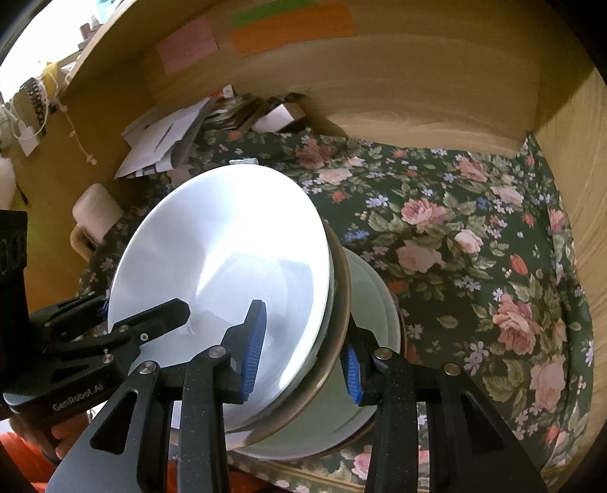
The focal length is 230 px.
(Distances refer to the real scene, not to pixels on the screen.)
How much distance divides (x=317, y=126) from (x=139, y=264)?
37.4cm

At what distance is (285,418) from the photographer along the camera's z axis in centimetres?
7.2

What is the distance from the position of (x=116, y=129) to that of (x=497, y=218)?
2.224 feet

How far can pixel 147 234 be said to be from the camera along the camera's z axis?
0.14 m

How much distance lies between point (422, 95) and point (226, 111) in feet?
1.02

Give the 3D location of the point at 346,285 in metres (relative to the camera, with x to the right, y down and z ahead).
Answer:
(0.020, 0.014, 0.097)

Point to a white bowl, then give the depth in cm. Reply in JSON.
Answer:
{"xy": [220, 265], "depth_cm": 15.9}

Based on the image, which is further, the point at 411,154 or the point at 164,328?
the point at 411,154

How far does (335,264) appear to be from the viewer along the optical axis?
10.2 centimetres

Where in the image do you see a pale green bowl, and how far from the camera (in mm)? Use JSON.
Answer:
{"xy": [364, 303], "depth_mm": 169}

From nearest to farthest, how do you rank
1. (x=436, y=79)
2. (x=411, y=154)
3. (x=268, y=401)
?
(x=268, y=401) < (x=436, y=79) < (x=411, y=154)

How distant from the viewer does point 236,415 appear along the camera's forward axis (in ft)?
0.23

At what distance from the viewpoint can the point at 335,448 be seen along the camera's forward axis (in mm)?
113

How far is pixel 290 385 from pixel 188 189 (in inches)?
5.20

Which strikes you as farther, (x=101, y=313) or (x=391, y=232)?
(x=391, y=232)

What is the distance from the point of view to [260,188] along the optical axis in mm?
130

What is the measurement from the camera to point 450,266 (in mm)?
197

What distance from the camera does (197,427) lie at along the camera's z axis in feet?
0.14

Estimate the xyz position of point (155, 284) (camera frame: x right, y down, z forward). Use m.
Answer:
(-0.102, 0.024, 0.144)
